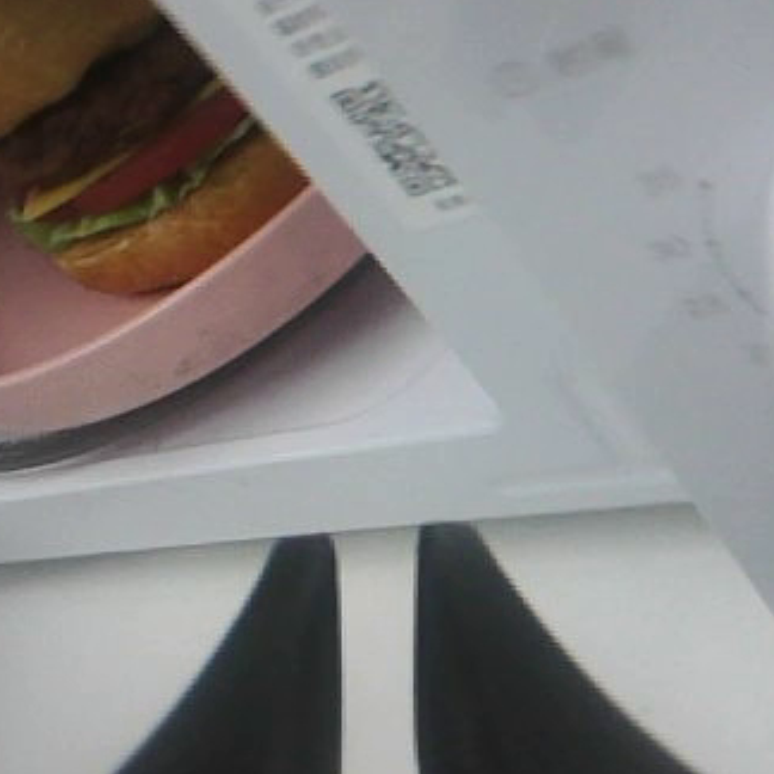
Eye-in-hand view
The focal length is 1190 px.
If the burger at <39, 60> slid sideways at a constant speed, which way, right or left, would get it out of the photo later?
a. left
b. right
b. right
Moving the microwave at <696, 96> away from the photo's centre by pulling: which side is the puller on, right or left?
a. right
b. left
a. right
